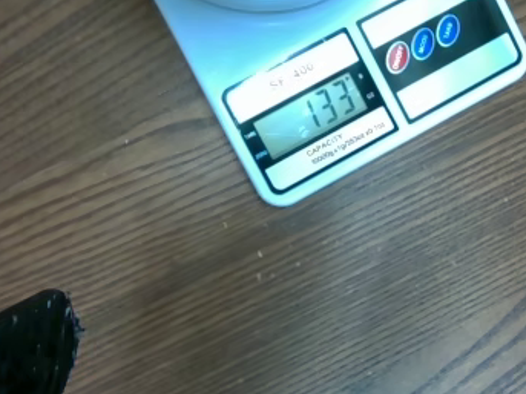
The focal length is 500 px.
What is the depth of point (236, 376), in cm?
24.2
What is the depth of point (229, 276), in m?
0.246
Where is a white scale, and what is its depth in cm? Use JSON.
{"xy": [345, 55], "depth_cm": 23.7}
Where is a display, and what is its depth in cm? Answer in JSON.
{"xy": [328, 105], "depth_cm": 23.7}
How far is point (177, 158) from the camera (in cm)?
24.9
